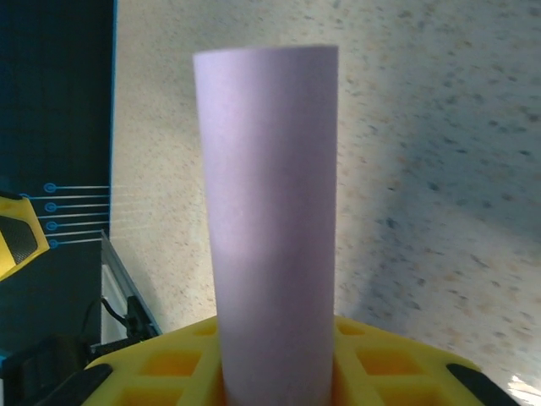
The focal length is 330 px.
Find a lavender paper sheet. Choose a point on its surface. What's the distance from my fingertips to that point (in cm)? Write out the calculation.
Where the fingertips would meet: pixel (276, 329), depth ≈ 9.3 cm
Lavender paper sheet: pixel (267, 99), depth ≈ 4.6 cm
Ahead = object depth - fingertip depth = 4.6 - 9.3 = -4.7 cm
Right of the fingertips ≈ -0.2 cm
Down from the fingertips ≈ -5.0 cm
Straight-line distance = √(ahead² + right² + down²) = √((-4.7)² + (-0.2)² + (-5.0)²) = 6.9 cm
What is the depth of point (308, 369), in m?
0.061
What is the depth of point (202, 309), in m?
0.321
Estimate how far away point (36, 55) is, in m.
0.493
